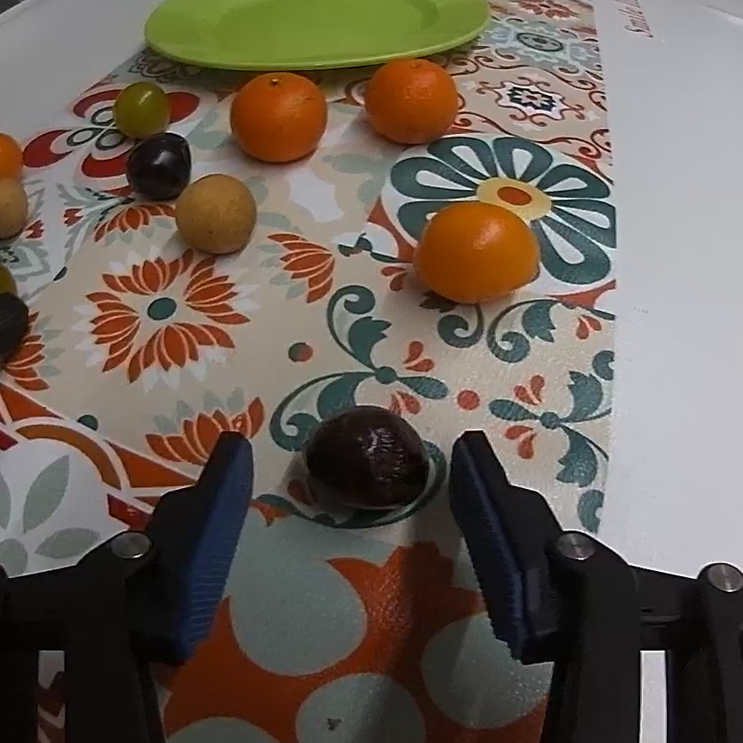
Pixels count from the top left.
Quick one: is the small orange seen at (x=279, y=112) under 2.9 cm wide?

Nope

Of the small orange seen at (x=279, y=112) and the green plate, which lies nearer to the camera? Tell me briefly.

The small orange, I think.

